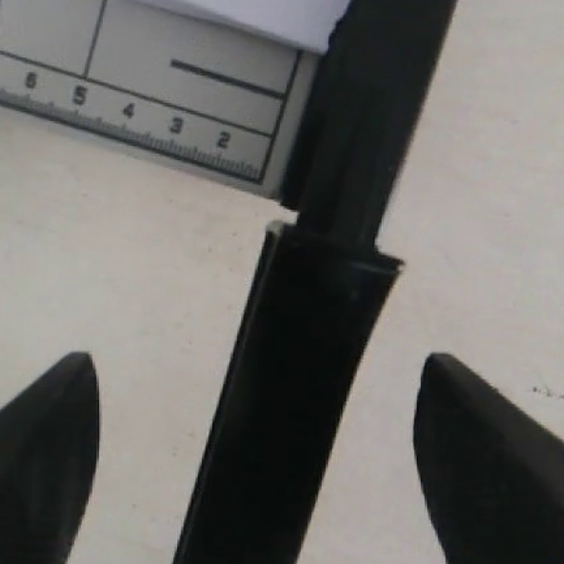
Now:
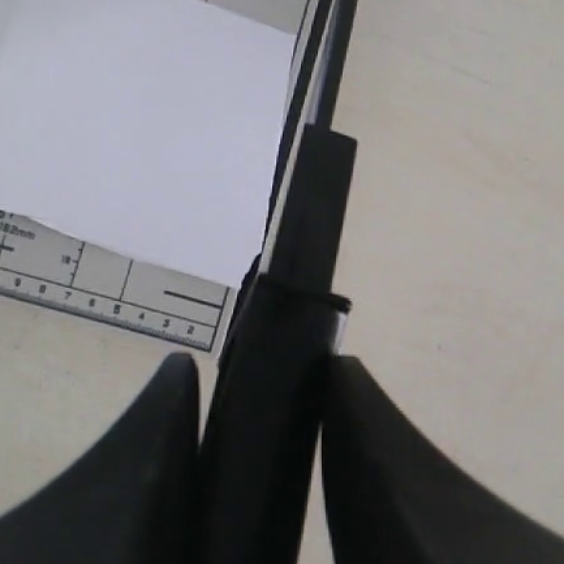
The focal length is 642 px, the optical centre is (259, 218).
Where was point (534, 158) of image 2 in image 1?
out of view
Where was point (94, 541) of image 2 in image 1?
on the gripper
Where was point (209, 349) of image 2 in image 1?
[259, 179]
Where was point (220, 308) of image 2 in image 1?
[282, 98]
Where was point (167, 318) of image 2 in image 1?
[178, 116]
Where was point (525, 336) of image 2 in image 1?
out of view
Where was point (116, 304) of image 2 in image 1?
[78, 84]
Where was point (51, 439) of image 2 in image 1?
out of view
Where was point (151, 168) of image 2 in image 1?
out of view
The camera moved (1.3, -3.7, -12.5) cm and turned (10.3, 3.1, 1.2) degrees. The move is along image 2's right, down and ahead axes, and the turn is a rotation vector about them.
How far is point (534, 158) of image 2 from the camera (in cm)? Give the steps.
In image 1: out of view, so can't triangulate
Depth ≈ 29.9 cm
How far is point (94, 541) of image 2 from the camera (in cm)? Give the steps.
In image 1: it moves with the camera, so can't triangulate
Depth ≈ 6.2 cm
